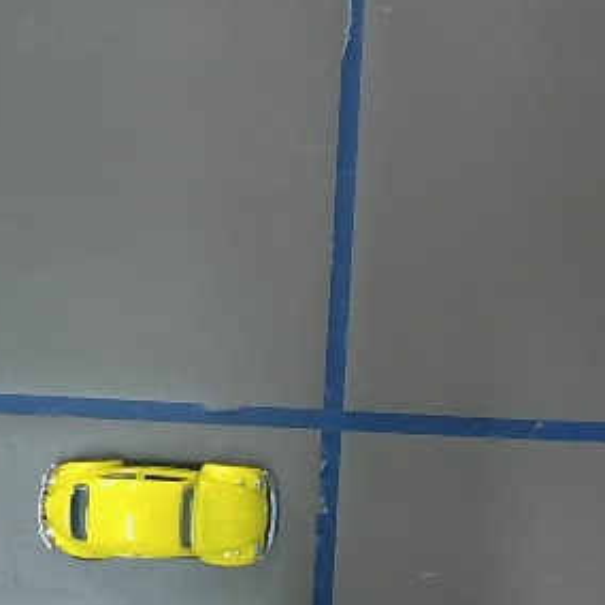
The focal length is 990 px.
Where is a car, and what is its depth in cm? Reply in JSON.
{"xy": [103, 508], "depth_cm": 46.2}
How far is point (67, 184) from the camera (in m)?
0.491
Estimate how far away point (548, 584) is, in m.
0.488
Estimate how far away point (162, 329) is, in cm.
49.2
